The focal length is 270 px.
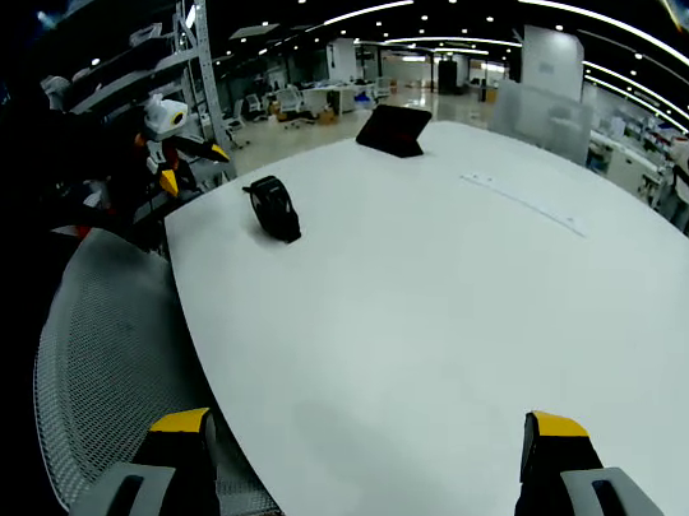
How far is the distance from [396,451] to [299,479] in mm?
80

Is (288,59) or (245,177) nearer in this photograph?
(245,177)

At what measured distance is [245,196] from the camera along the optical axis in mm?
542

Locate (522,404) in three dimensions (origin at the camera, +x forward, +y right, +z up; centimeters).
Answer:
(17.2, 15.4, -12.6)

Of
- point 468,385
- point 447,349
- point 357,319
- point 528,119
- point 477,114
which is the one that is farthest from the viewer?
point 477,114

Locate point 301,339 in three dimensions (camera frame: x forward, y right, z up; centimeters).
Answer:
(26.1, -4.4, -8.1)

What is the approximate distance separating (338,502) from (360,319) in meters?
0.178

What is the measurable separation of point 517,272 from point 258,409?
0.331 m

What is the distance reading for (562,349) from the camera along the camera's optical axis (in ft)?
0.657

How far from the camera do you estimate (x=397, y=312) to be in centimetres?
27.2

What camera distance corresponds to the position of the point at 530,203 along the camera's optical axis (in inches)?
16.25

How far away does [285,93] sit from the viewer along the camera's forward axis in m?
4.040

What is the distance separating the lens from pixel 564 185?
0.473 metres

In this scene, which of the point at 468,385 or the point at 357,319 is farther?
the point at 357,319

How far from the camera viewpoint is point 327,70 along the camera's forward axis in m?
4.935

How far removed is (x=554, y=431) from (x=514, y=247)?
317 mm

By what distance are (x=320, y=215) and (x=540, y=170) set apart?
1.871ft

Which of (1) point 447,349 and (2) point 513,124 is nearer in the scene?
(1) point 447,349

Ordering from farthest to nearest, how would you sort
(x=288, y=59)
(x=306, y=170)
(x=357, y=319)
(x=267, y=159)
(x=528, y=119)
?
1. (x=288, y=59)
2. (x=267, y=159)
3. (x=528, y=119)
4. (x=306, y=170)
5. (x=357, y=319)

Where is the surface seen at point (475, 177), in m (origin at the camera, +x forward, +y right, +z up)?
(0.497, 0.265, 0.172)

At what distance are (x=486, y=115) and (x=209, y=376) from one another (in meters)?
5.015

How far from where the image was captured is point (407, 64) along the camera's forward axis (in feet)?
15.530

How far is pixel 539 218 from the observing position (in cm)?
37.4
